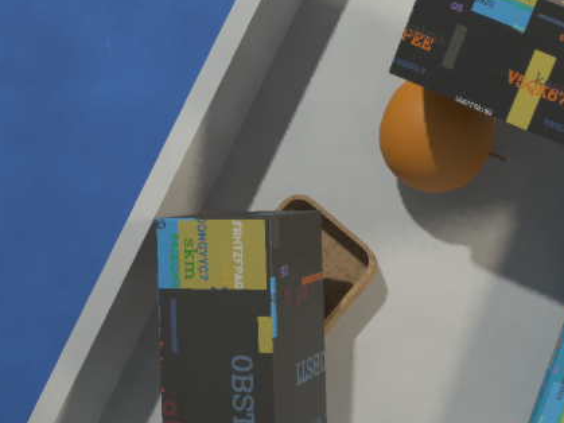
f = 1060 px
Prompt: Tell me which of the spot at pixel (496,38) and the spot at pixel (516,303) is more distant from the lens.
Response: The spot at pixel (516,303)

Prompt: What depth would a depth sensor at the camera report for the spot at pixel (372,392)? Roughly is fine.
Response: 63cm

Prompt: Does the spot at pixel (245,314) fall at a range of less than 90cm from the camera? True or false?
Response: True

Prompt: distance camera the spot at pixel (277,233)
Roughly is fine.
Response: 54cm

